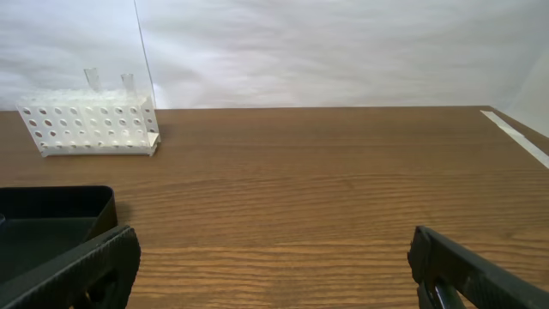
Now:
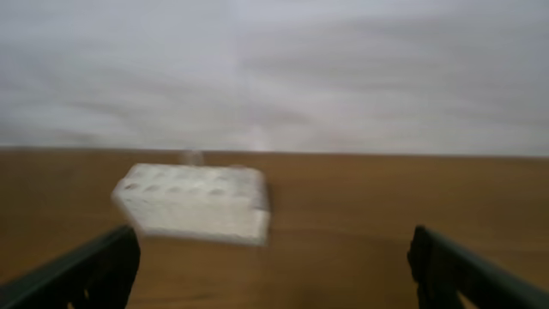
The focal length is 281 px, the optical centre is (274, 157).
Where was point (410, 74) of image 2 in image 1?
[267, 37]
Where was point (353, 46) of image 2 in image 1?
[225, 14]
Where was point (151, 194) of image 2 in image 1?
[49, 103]
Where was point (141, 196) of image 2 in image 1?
[38, 106]
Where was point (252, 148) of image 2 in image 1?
[153, 104]
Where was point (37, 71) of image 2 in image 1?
out of view
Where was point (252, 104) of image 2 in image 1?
[151, 61]
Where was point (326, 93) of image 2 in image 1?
[210, 52]
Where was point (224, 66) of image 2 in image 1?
[125, 25]
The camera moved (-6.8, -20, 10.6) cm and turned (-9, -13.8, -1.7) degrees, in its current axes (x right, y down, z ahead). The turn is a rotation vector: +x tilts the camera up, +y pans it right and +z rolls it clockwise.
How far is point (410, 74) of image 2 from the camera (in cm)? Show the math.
Same point in image 1: (267, 37)
Lens distortion: small
With the camera's turn undone = (267, 37) rotated by (9, 13.8, 1.7) degrees = (343, -23)
Shift in y = -23 - 74 = -97 px
Pixels from centre = -23 - 157 = -180 px
Depth = (focal length * move down - pixels from centre * move ahead) / shift = (281 * (-20) - (-180) * 10.6) / (-97) = (-5620 - (-1908)) / (-97) = -3712 / (-97) = 38.3 cm
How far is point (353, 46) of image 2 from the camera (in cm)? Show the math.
Same point in image 1: (225, 14)
Lens distortion: small
With the camera's turn undone = (225, 14) rotated by (9, 13.8, 1.7) degrees = (297, -45)
Shift in y = -45 - 46 = -91 px
Pixels from centre = -45 - 157 = -202 px
Depth = (focal length * move down - pixels from centre * move ahead) / shift = (281 * (-20) - (-202) * 10.6) / (-91) = (-5620 - (-2141.2)) / (-91) = -3478.8 / (-91) = 38.2 cm
